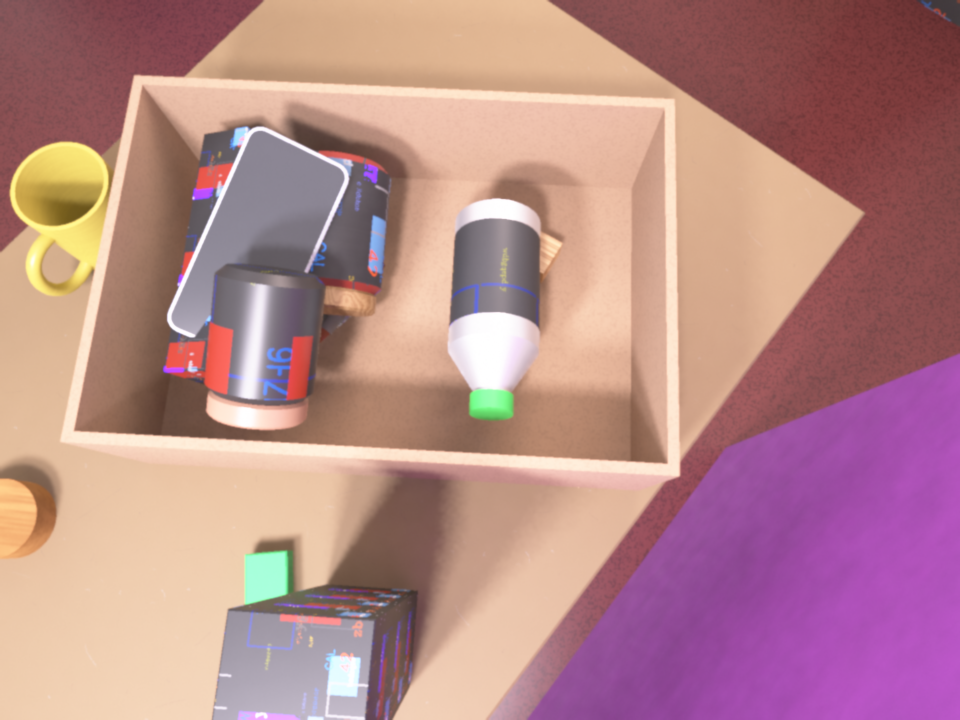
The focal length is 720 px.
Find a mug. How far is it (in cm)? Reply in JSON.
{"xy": [60, 200], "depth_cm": 56.5}
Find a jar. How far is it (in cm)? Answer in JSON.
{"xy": [263, 345], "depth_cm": 42.2}
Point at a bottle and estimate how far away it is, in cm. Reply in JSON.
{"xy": [495, 302], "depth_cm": 48.3}
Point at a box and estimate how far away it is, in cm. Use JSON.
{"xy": [318, 655], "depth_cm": 32.4}
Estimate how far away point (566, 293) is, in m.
0.59
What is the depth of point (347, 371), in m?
0.57
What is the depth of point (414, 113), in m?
0.52
